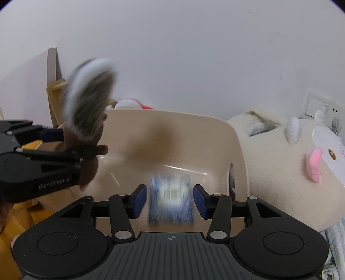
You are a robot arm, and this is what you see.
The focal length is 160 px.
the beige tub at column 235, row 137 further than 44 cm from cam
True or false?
False
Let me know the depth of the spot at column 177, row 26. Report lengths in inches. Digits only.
12
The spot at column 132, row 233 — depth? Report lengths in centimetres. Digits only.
6
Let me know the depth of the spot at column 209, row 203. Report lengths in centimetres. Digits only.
9
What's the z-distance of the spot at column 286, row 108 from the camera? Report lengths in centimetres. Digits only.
36
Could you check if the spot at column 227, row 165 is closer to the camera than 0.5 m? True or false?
True
